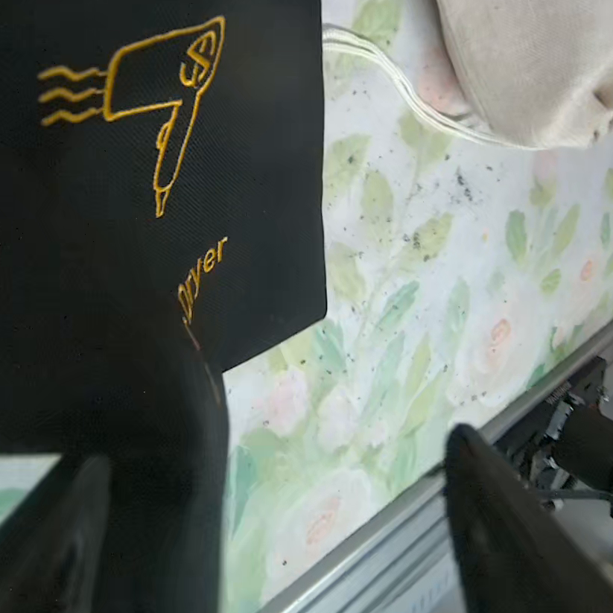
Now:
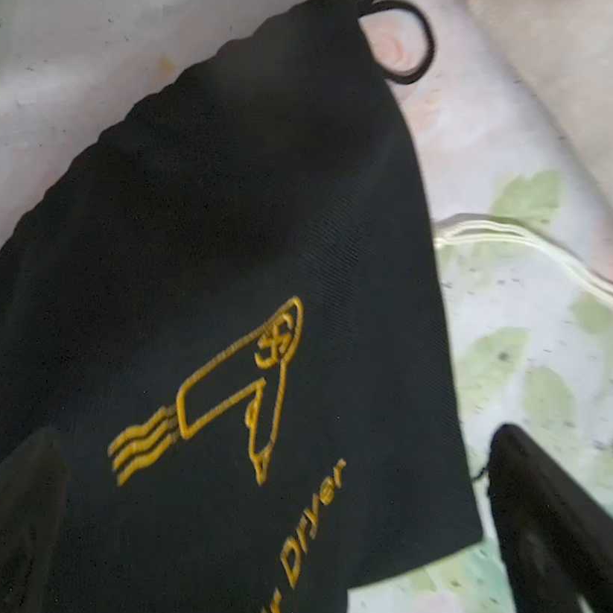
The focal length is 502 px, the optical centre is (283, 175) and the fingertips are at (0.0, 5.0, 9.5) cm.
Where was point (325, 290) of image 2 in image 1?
[241, 32]
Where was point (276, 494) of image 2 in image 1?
[169, 238]
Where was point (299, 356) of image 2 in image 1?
[211, 96]
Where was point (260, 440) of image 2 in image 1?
[164, 171]
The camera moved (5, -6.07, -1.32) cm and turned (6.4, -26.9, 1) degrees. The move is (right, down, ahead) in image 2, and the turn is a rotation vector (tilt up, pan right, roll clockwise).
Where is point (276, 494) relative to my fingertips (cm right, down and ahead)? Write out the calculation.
Match in image 1: (169, 238)
Lens distortion: small, but non-square pixels can throw off triangulation
Depth ~ 16.6 cm
Right of the camera ~ -0.2 cm
Down from the camera ~ 9.9 cm
Offset = (right, down, depth) - fingertips = (-0.2, 9.9, 16.6) - (0.0, 5.0, 9.5) = (-0.2, 4.9, 7.1) cm
Would closing now pinch that exact spot? no
